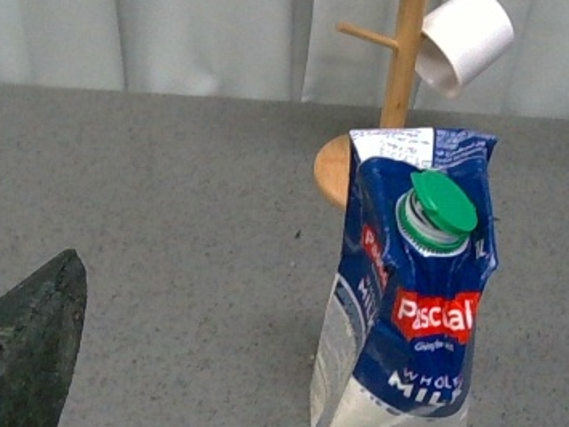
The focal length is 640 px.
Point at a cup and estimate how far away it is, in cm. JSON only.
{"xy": [467, 34], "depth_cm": 51.2}
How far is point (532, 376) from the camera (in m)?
0.43
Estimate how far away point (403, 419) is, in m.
0.28
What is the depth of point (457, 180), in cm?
27.1
